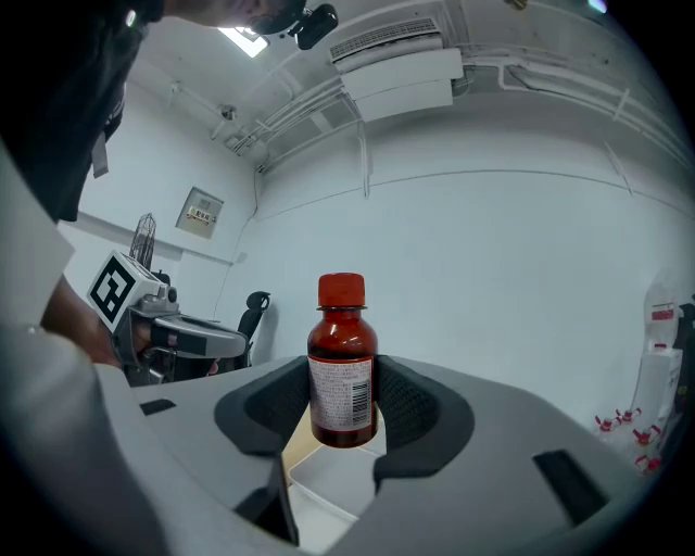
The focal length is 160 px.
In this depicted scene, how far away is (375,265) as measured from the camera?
3.570ft

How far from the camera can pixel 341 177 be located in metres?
1.441

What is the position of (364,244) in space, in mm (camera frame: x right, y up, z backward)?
(132, 219, -1166)

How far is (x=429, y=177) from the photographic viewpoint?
1.025 m

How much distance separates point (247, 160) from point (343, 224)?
6.630 ft

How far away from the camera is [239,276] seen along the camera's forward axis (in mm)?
1856

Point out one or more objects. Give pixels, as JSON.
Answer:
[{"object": "white box", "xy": [327, 490]}, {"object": "small brown bottle", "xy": [342, 368]}]

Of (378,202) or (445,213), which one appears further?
(378,202)

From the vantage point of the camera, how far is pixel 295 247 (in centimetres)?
151.3

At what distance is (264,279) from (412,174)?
1.705m

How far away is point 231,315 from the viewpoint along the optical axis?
168.1 centimetres

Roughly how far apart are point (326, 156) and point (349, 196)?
0.774 metres

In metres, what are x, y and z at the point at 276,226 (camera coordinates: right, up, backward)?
(-0.796, 0.558, -1.754)

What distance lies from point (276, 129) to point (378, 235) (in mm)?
1855

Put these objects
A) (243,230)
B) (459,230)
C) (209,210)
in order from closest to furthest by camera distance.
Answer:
(459,230), (209,210), (243,230)

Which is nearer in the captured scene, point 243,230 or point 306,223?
point 306,223

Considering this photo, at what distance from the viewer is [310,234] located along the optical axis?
1460 millimetres

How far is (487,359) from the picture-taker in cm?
64.9
